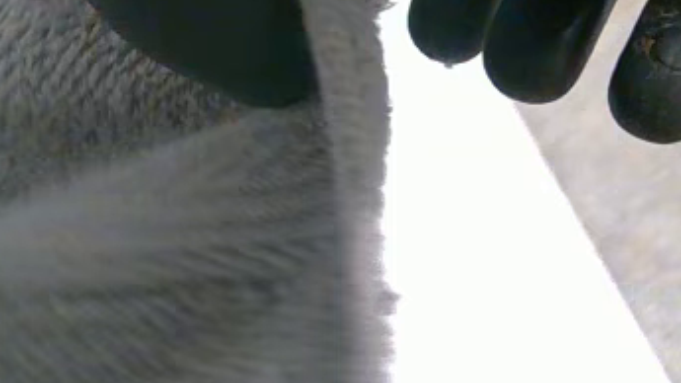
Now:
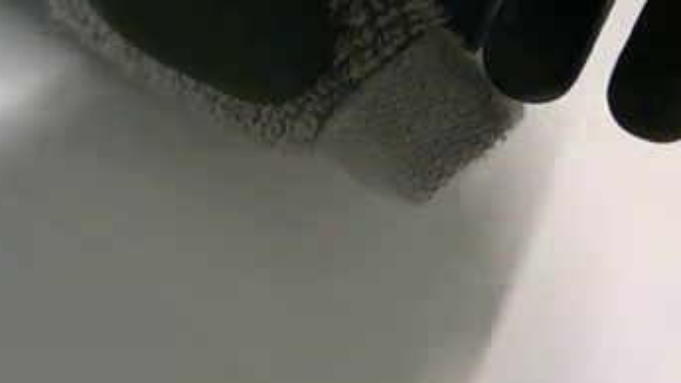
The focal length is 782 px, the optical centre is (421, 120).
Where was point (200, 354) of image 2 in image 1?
out of view
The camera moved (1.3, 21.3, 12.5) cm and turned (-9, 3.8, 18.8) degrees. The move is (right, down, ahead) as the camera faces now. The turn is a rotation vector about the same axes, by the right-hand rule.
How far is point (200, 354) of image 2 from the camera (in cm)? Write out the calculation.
In image 1: out of view, so can't triangulate
Estimated depth ~ 18.2 cm
